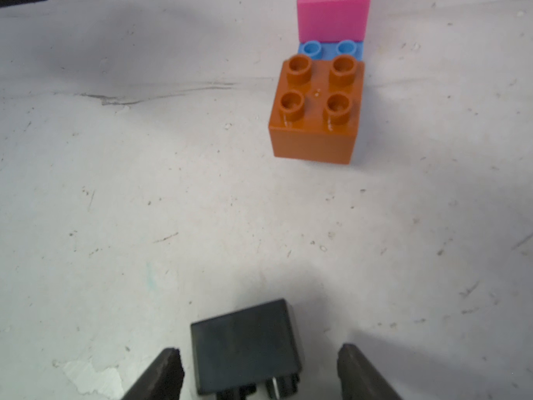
EE vertical move in image to aim at the square black brick @ column 246, row 347 - up
the square black brick @ column 246, row 347 observed depth - 80 mm
the square black brick @ column 246, row 347 horizontal offset from tool tip - left 4 mm
